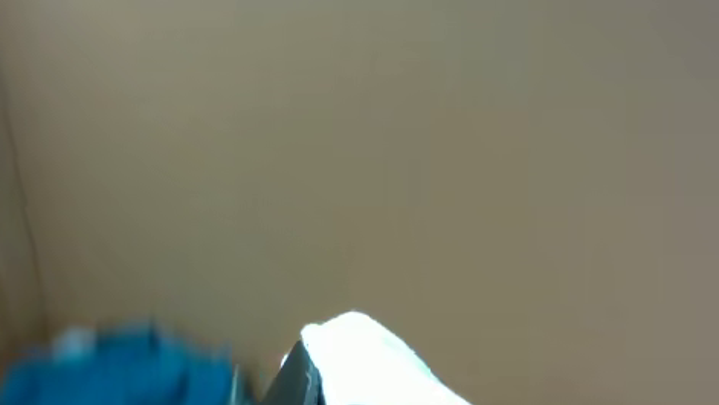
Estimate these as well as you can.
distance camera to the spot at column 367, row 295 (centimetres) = 55.3
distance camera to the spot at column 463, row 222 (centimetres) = 48.8
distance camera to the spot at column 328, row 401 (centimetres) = 7.4
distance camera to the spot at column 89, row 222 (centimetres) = 61.3
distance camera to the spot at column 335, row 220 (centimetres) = 52.2
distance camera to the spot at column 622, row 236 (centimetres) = 45.6
